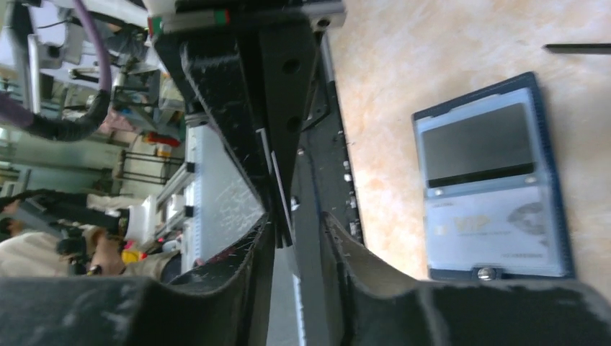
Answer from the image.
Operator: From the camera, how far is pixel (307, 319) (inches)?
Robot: 15.5 in
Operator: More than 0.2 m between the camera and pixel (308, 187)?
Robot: yes
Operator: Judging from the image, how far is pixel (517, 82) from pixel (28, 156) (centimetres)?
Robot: 518.1 cm
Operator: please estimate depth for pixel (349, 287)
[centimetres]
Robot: 8.0 cm
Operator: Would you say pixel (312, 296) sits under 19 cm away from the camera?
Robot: no
